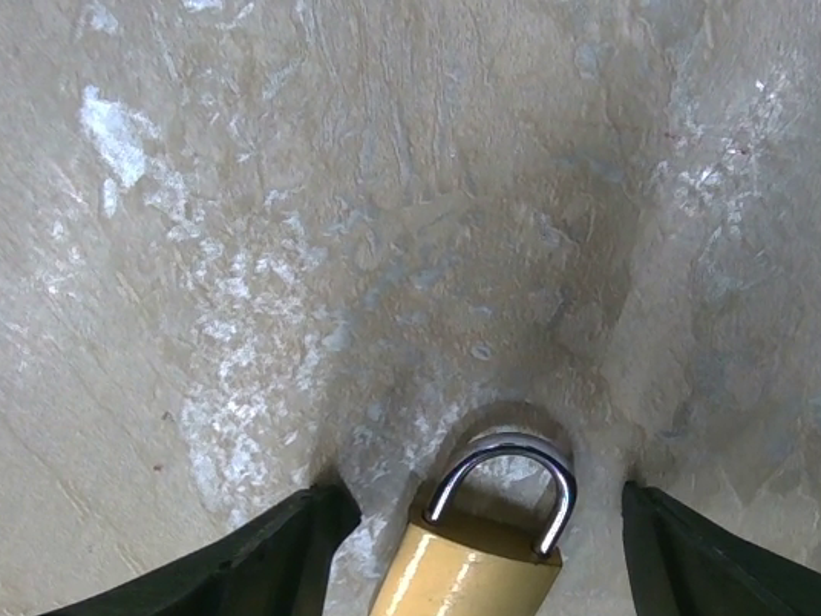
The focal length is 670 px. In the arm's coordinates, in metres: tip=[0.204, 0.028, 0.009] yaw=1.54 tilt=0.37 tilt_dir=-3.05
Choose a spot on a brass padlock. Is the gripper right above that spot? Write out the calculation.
Brass padlock: pixel (469, 578)
Going straight down, the gripper lands at: (480, 486)
Error right in the image ≈ -0.003 m
Error up in the image ≈ -0.015 m
Image right, in the arm's axes = (cos(yaw), sin(yaw)) = (cos(1.54), sin(1.54)) = (0.031, 1.000)
Image up, in the arm's axes = (-sin(yaw), cos(yaw)) = (-1.000, 0.031)
Move = error right × image right + error up × image up = -0.003 × (0.031, 1.000) + (-0.015) × (-1.000, 0.031) = (0.015, -0.003) m
New position = tip + move = (0.204, 0.028) + (0.015, -0.003) = (0.219, 0.025) m
Length of the move = √(0.015² + (-0.003)²) = 0.015 m
Lined up (within 0.02 m)? 0.015 < 0.02, so yes
